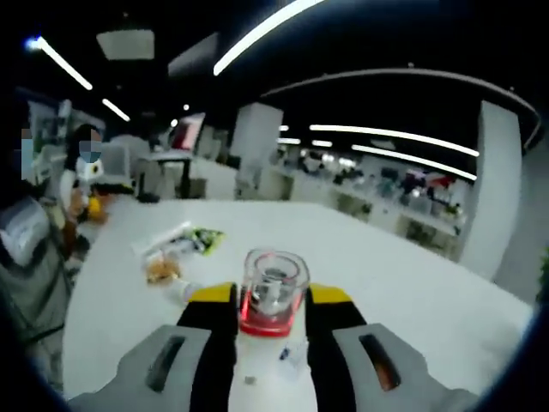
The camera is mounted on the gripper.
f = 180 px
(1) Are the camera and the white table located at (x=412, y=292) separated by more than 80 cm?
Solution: No
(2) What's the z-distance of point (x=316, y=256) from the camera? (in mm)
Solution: I'd say 501 mm.
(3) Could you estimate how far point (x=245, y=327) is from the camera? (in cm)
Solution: Close to 9.6 cm.
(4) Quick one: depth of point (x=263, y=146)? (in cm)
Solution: That's 473.4 cm.
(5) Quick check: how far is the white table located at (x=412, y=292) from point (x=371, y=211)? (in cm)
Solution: My estimate is 194.0 cm.
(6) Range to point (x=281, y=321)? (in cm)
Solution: The camera is 9.9 cm from point (x=281, y=321).
